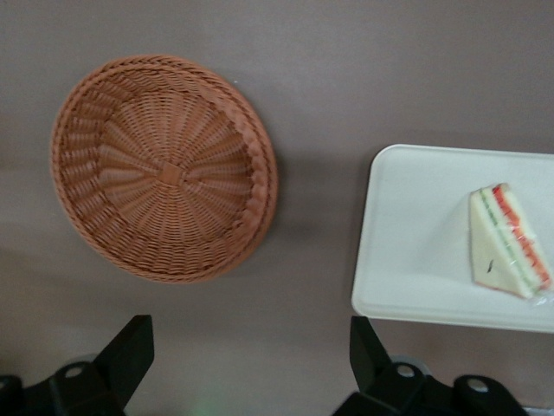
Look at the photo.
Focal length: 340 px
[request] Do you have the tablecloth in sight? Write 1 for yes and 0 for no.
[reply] 0
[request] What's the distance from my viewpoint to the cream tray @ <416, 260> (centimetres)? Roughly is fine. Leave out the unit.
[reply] 49
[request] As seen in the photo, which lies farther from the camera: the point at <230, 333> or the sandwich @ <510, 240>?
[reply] point at <230, 333>
